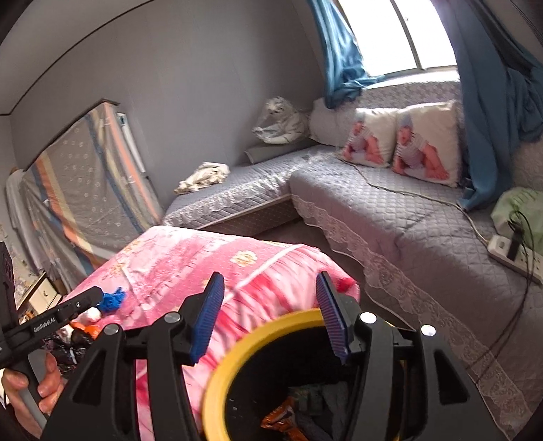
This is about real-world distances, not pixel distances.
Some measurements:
Report the point-to-point distance between the spot at (326, 229) and the spot at (161, 258).
Answer:
~28.9 in
In terms of distance to the camera, which is greater: the spot at (211, 95) or the spot at (161, 258)?
Answer:
the spot at (211, 95)
dist the spot at (438, 268) to the spot at (313, 193)?
Answer:
~29.2 in
